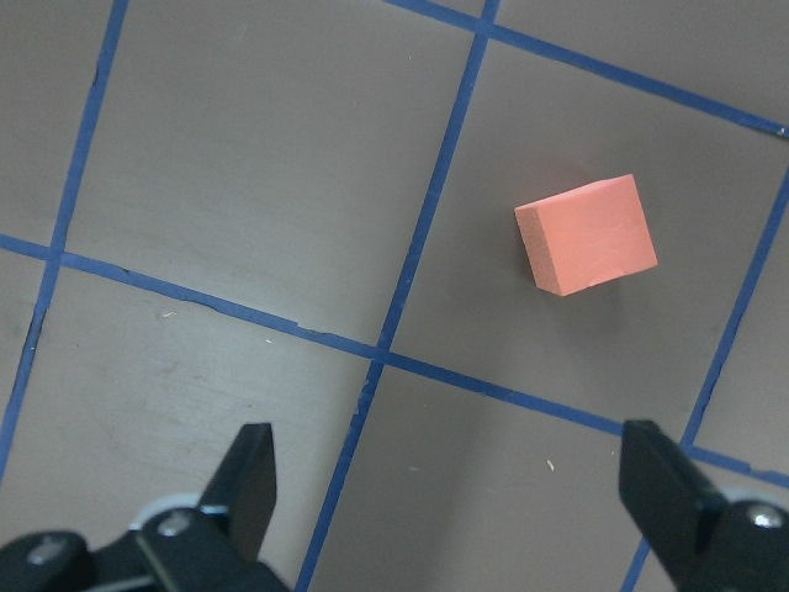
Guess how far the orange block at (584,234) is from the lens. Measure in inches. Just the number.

14.0

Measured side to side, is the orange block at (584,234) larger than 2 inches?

Yes.

